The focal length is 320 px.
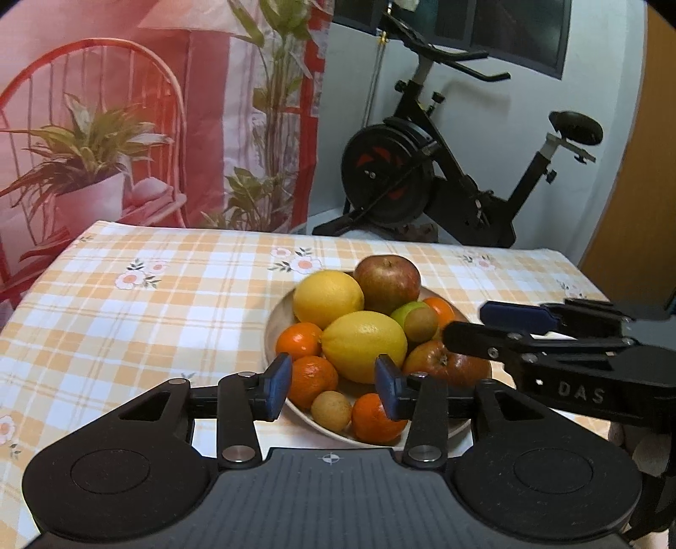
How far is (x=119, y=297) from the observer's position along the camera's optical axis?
0.956ft

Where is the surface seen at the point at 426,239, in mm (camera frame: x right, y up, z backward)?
(458, 224, -1450)

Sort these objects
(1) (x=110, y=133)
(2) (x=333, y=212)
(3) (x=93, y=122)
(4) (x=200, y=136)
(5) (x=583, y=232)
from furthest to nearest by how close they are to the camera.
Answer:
(2) (x=333, y=212) → (5) (x=583, y=232) → (4) (x=200, y=136) → (1) (x=110, y=133) → (3) (x=93, y=122)

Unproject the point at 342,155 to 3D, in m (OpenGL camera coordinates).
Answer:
(0.058, 0.631, -1.439)

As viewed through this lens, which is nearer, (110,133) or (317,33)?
(110,133)

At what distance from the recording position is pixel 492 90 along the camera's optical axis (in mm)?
1070

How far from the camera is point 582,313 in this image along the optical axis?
0.500 ft

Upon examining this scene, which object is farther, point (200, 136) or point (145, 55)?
point (200, 136)

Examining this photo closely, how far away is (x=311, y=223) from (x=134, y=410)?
1.496 m

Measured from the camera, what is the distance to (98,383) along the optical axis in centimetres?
20.5

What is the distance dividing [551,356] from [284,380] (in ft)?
0.380

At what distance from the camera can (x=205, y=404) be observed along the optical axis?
0.091 metres

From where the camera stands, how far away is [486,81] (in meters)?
1.036

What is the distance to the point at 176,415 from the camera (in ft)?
0.242

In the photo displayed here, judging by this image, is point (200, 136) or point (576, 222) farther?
point (576, 222)

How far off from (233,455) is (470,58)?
110.8 cm

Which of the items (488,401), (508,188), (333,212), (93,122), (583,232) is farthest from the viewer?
(333,212)

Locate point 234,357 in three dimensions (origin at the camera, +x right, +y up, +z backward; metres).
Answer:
(-0.083, -0.061, -0.258)

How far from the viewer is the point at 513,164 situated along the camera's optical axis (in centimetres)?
116.2

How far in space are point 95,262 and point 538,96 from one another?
155.2 centimetres

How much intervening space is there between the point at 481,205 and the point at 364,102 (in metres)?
0.894

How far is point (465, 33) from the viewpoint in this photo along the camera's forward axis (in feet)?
3.565

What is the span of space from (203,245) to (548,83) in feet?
4.724
